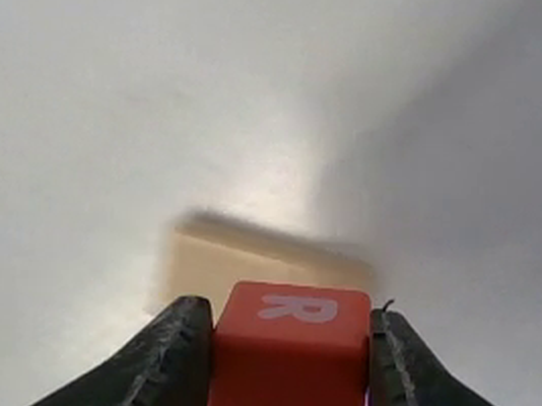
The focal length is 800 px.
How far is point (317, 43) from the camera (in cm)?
23.0
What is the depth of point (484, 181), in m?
0.231
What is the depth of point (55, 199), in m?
0.249
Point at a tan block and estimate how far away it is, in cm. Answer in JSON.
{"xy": [214, 252], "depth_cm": 23.3}
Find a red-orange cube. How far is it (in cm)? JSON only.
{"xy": [287, 398], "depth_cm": 13.6}
